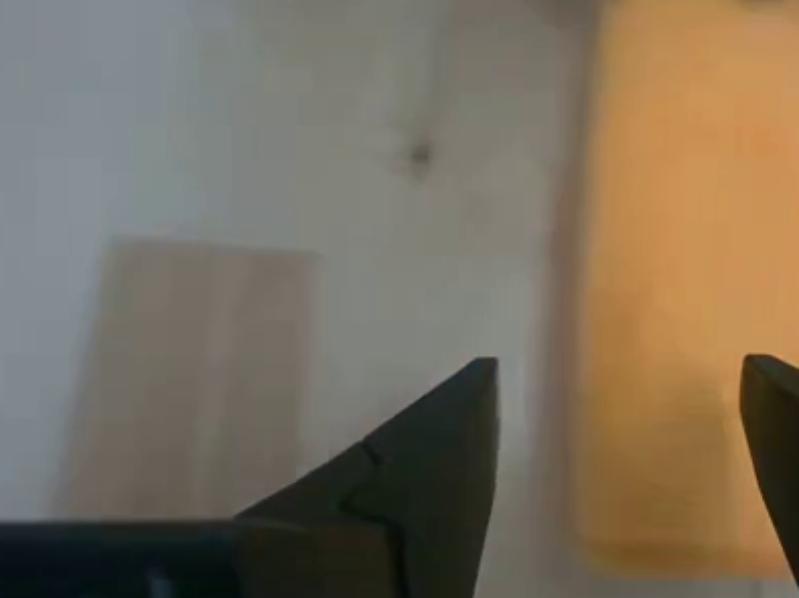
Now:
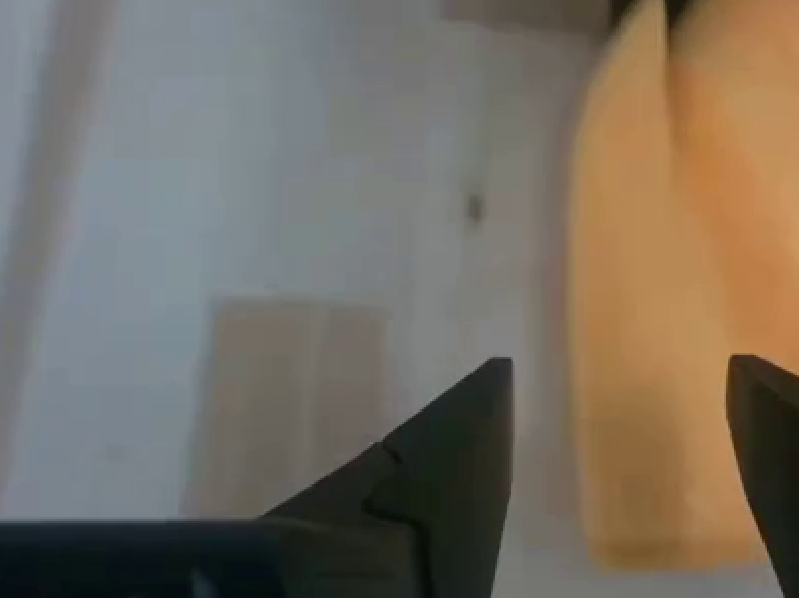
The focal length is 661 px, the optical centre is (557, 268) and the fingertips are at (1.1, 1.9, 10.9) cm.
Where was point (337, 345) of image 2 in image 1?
[259, 300]
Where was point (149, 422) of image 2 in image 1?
[19, 384]
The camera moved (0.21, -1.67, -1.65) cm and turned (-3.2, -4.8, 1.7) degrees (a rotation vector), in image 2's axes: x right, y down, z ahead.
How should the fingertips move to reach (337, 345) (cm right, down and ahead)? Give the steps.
Match in image 1: (259, 300)
Lens distortion: small
Corrected for the turn = (259, 300) rotated by (3.2, 4.8, -1.7) degrees = (324, 270)
Disparity in y = 270 - 345 = -75 px
Pixels from centre = 270 - 268 = 2 px
Depth = (focal length * move down - pixels from centre * move ahead) / disparity = (661 * (-1.67) - 2 * (-1.65)) / (-75) = (-1103.87 - (-3.3)) / (-75) = -1100.57 / (-75) = 14.7 cm
Right of the camera = (x - centre x) * depth / focal length = (337 - 557) * 14.7 / 661 = -4.9 cm
Down from the camera = (y - centre y) * depth / focal length = (345 - 268) * 14.7 / 661 = 1.7 cm
Offset = (right, down, depth) - fingertips = (-4.9, 1.7, 14.7) - (1.1, 1.9, 10.9) = (-6.0, -0.2, 3.8) cm
If I closed now, would that point be between the fingertips? no
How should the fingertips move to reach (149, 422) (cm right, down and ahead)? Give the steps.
Match in image 1: (19, 384)
Lens distortion: small
Corrected for the turn = (19, 384) rotated by (3.2, 4.8, -1.7) degrees = (112, 354)
Disparity in y = 354 - 422 = -68 px
Pixels from centre = 354 - 268 = 86 px
Depth = (focal length * move down - pixels from centre * move ahead) / disparity = (661 * (-1.67) - 86 * (-1.65)) / (-68) = (-1103.87 - (-141.9)) / (-68) = -961.97 / (-68) = 14.1 cm
Right of the camera = (x - centre x) * depth / focal length = (149 - 557) * 14.1 / 661 = -8.7 cm
Down from the camera = (y - centre y) * depth / focal length = (422 - 268) * 14.1 / 661 = 3.3 cm
Offset = (right, down, depth) - fingertips = (-8.7, 3.3, 14.1) - (1.1, 1.9, 10.9) = (-9.8, 1.4, 3.2) cm
If I closed now, would that point be between the fingertips? no
